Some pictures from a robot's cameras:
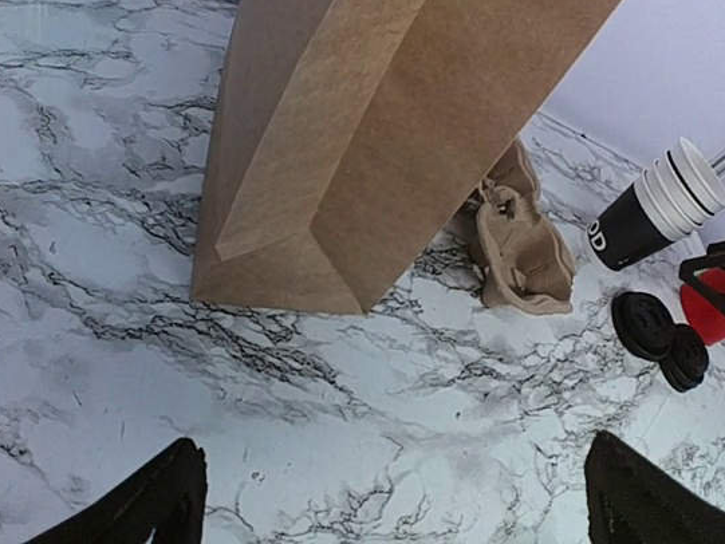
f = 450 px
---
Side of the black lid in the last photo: right.
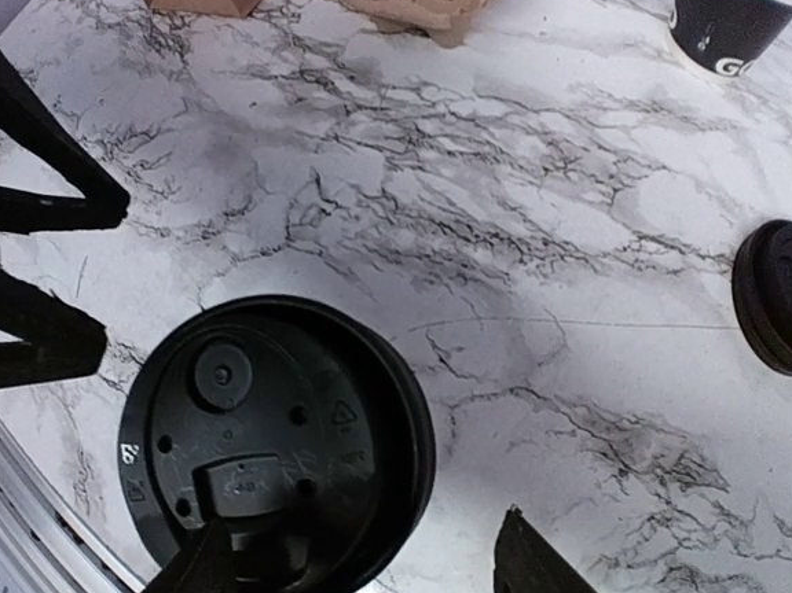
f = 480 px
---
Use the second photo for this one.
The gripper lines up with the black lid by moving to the left.
